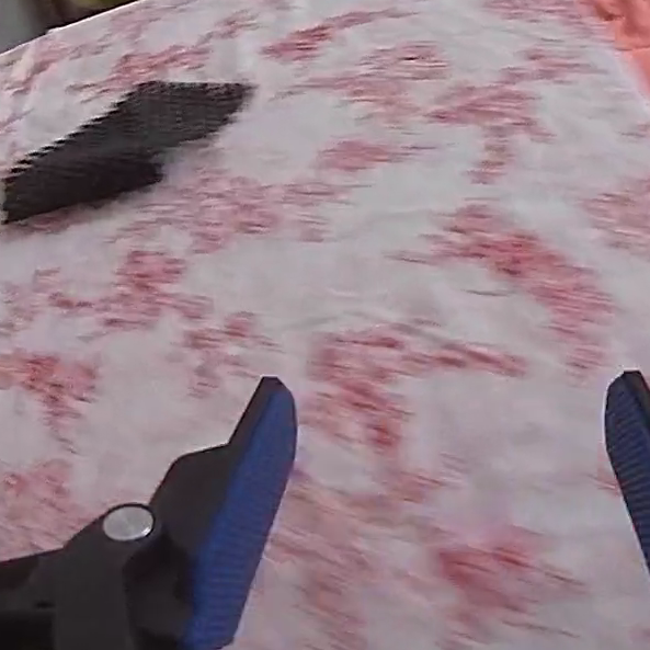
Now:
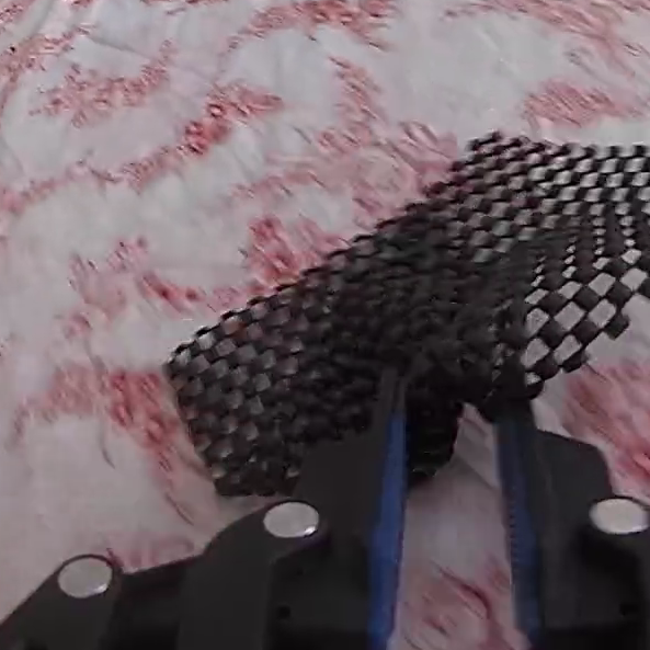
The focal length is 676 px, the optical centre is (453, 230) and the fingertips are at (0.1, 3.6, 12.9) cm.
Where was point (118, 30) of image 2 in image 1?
[48, 114]
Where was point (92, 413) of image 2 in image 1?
[12, 388]
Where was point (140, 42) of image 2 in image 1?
[63, 124]
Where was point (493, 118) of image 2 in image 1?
[297, 171]
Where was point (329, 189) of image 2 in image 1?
[180, 227]
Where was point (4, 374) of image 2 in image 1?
out of view
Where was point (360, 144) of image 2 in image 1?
[205, 195]
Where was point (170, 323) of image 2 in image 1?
[68, 324]
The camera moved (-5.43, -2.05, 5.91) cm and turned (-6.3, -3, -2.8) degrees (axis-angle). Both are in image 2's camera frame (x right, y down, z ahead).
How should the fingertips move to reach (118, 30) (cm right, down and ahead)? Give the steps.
Match in image 1: (48, 114)
Lens distortion: too large to triangulate
Estimated depth: about 25.9 cm
Right of the camera: about -14.6 cm
Down from the camera: about -8.7 cm
From the fingertips = (right, down, depth) - fingertips = (-14.6, -8.7, 25.9) - (0.1, 3.6, 12.9) = (-14.7, -12.3, 13.0) cm
Between the fingers? no
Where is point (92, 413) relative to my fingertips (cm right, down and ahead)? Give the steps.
Match in image 1: (12, 388)
Lens distortion: large, but it has little effect on this depth
Without the rotation = (12, 388) rotated by (6.3, 3, 2.8) degrees = (63, 288)
Shift in y = 288 - 413 = -125 px
Pixels from centre = 288 - 230 = 58 px
Depth = (focal length * move down - pixels from centre * move ahead) / shift = (676 * (-2.05) - 58 * 5.91) / (-125) = (-1385.8 - 342.78) / (-125) = -1728.58 / (-125) = 13.8 cm
Right of the camera: about -8.5 cm
Down from the camera: about 4.3 cm
From the fingertips = (right, down, depth) - fingertips = (-8.5, 4.3, 13.8) - (0.1, 3.6, 12.9) = (-8.6, 0.7, 0.9) cm
Between the fingers? no
